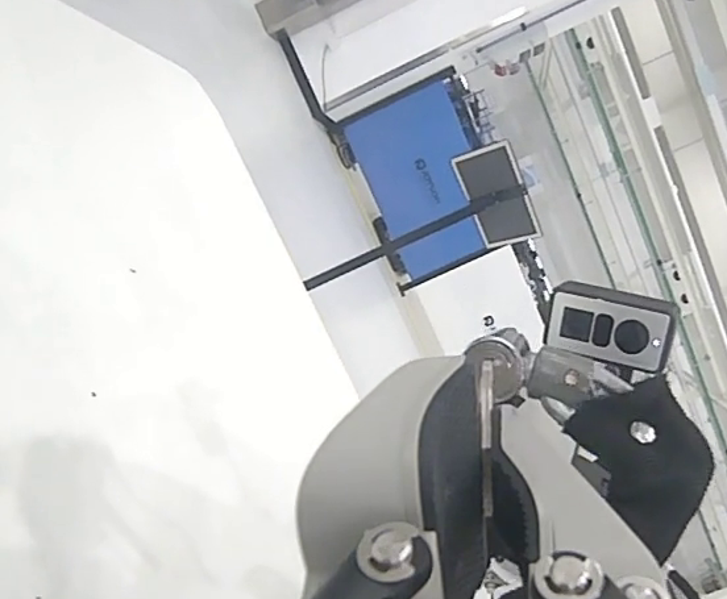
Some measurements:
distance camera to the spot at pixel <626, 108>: 5.25 m
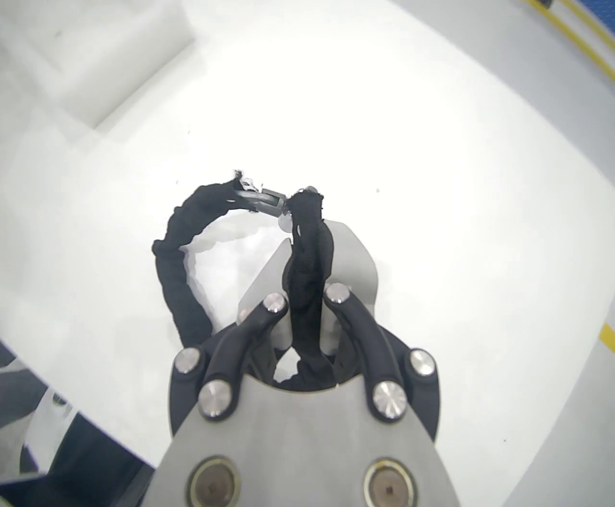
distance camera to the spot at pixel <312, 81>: 0.25 m
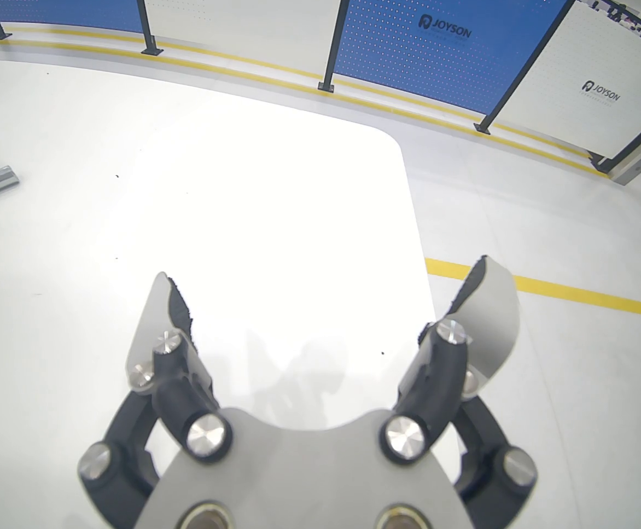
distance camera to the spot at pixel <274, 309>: 0.23 m
